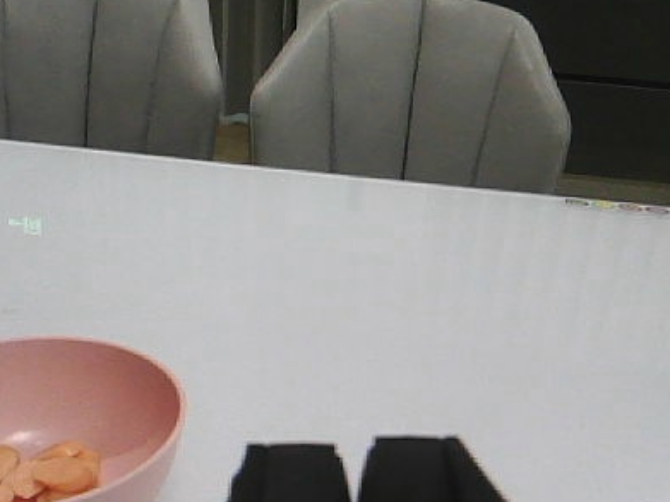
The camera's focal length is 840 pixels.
Input: What distance is the pink bowl at pixel <14, 448> from the camera at?
(a) 0.406 m
(b) 0.689 m
(c) 0.239 m
(d) 0.141 m
Output: a
Input: What distance is point <149, 477> from the camera at?
(a) 0.687 m
(b) 0.336 m
(c) 0.080 m
(d) 0.164 m
Output: b
Input: What distance is point <487, 233> from the camera at?
(a) 0.793 m
(b) 1.721 m
Output: a
